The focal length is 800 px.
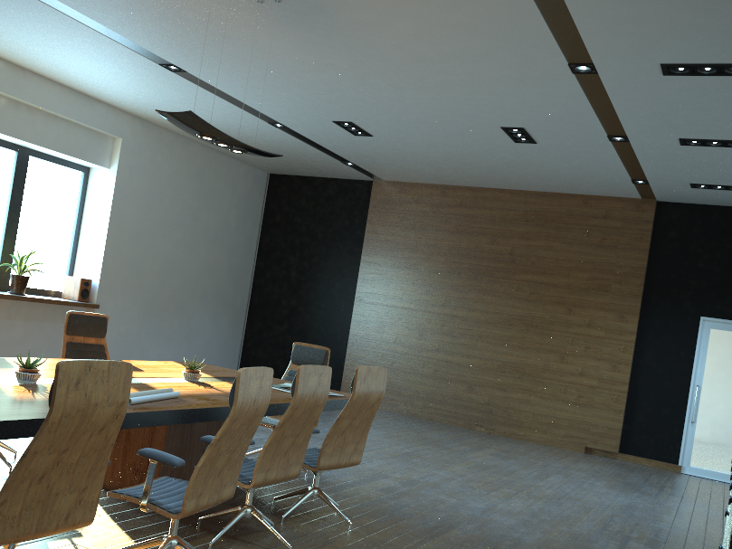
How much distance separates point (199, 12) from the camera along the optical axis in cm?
663

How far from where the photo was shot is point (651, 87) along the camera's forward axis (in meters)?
6.83

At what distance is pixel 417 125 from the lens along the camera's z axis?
30.5ft

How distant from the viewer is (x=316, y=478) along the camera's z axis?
5554mm

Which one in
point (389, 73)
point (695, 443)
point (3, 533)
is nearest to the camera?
point (3, 533)

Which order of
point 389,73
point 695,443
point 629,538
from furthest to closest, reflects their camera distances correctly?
point 695,443, point 389,73, point 629,538

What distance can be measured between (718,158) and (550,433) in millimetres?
4731

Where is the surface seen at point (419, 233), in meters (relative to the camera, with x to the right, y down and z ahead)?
(0.85, -0.65, 12.89)

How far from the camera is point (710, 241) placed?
1119 cm

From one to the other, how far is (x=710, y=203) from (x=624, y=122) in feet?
12.8

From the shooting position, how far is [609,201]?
11.7 meters

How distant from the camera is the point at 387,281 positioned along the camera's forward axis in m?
13.0

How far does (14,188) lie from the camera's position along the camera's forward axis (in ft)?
32.9

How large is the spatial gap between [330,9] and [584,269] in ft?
22.5

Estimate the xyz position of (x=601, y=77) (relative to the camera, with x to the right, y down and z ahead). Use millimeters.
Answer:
(1947, -1632, 6766)

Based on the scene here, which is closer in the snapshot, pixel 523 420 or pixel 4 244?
pixel 4 244

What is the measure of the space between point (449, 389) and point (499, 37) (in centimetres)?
715

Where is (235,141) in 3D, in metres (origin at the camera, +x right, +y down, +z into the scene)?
(-0.93, -0.95, 5.72)

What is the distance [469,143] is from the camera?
979cm

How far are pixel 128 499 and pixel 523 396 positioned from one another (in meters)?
8.90

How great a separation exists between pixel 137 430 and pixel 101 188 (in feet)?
21.2

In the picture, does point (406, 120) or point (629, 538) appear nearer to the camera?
point (629, 538)

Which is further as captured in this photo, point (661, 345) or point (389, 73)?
point (661, 345)
